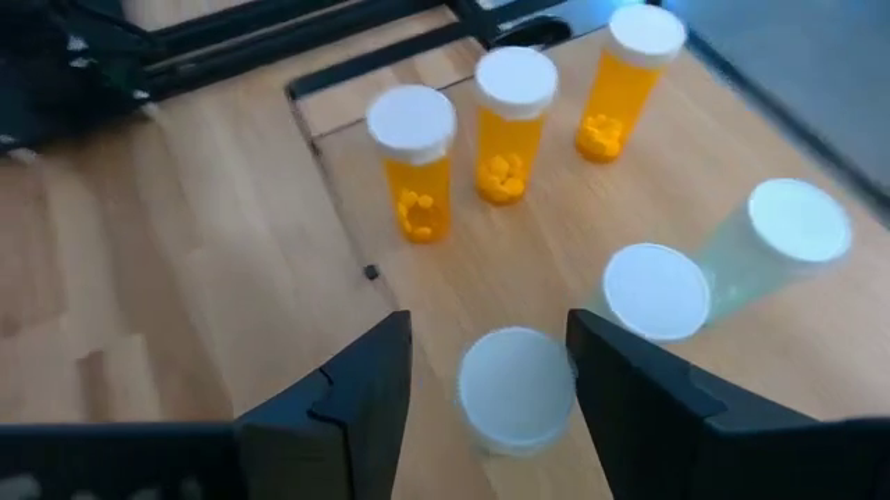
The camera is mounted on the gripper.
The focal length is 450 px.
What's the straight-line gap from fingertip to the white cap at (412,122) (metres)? My estimate: 0.068 m.
